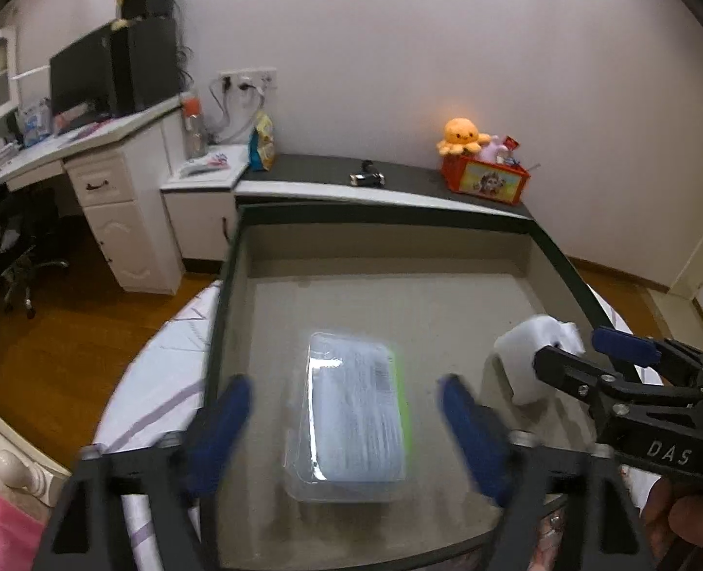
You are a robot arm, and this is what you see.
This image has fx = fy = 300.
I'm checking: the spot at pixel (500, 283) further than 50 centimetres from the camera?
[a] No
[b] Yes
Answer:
[a] No
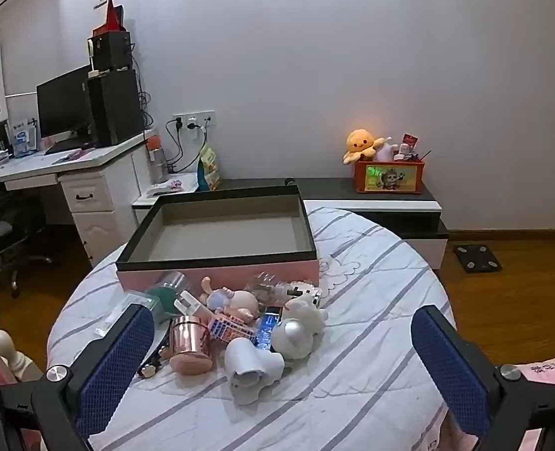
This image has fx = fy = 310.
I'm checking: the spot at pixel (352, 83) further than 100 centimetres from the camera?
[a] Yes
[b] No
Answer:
[a] Yes
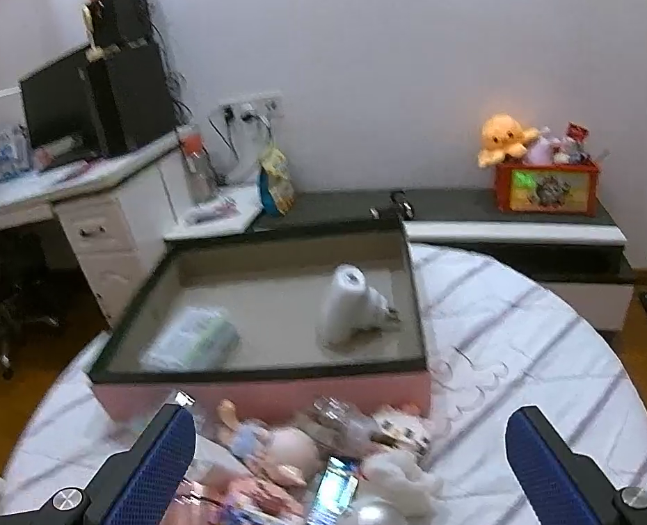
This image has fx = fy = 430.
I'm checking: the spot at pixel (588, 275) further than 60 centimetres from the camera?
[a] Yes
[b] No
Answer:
[a] Yes
